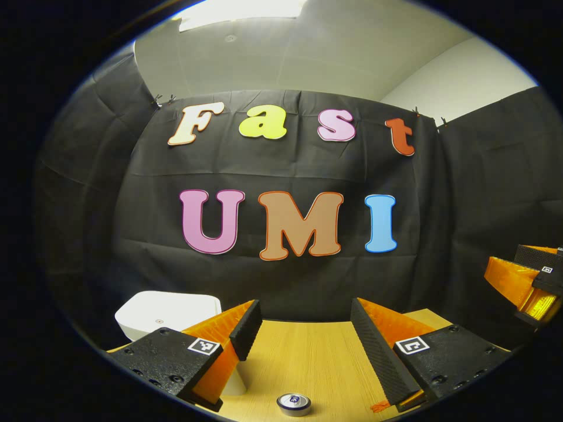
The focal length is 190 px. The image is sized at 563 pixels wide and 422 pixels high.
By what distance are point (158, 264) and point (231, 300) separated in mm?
396

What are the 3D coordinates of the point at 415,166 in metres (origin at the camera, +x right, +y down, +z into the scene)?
(0.593, -0.236, 0.653)

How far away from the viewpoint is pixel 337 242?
0.704 meters

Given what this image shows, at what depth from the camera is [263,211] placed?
0.732 meters

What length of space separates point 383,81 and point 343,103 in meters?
1.191

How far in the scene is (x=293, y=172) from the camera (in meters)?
0.749

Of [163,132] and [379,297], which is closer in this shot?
[379,297]

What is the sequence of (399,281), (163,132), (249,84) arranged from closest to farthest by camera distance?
(399,281) → (163,132) → (249,84)

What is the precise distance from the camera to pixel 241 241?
0.722 meters

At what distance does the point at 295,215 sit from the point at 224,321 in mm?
625

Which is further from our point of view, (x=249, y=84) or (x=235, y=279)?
(x=249, y=84)

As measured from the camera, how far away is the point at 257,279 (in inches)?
27.75

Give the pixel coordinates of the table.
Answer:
(308,357)

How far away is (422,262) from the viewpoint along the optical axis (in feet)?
1.978

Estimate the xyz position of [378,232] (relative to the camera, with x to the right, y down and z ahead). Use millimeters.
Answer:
(394, 103, 678)

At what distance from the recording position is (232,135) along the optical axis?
78.7 cm

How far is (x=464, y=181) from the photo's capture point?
1.553 feet

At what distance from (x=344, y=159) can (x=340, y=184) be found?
5.30 inches

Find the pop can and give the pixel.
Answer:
(294, 404)

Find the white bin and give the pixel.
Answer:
(167,313)
